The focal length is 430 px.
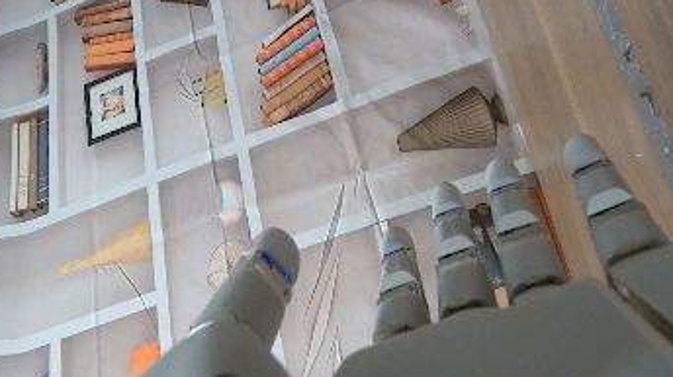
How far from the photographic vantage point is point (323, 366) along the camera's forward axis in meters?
0.489

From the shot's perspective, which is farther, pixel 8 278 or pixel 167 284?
pixel 8 278

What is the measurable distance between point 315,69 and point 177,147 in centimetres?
22.5

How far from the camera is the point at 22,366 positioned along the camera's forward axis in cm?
60.7

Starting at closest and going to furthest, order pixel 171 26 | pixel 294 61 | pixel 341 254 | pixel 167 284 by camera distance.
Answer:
pixel 341 254 < pixel 167 284 < pixel 294 61 < pixel 171 26

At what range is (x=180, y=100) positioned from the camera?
671 mm

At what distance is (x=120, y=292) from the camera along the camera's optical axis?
23.50 inches

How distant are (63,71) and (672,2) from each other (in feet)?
2.774

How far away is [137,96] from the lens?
2.296ft

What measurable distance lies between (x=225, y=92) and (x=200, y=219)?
17.6 centimetres

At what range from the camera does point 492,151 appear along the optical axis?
51.2cm

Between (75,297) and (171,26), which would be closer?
(75,297)

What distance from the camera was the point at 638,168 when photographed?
26.2 centimetres

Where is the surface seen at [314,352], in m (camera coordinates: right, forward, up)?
(-0.024, 0.497, -0.174)

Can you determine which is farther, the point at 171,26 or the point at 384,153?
the point at 171,26

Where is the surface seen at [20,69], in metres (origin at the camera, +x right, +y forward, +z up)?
(-0.545, 0.807, 0.189)

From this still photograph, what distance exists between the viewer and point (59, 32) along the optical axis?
807 mm

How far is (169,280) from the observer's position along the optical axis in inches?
22.86

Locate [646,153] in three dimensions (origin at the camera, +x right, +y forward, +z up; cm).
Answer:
(18.6, 24.7, 1.9)

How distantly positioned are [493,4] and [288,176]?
12.41 inches

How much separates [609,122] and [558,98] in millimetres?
90

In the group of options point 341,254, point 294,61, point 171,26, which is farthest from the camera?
point 171,26

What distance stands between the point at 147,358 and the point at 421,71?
1.582 ft
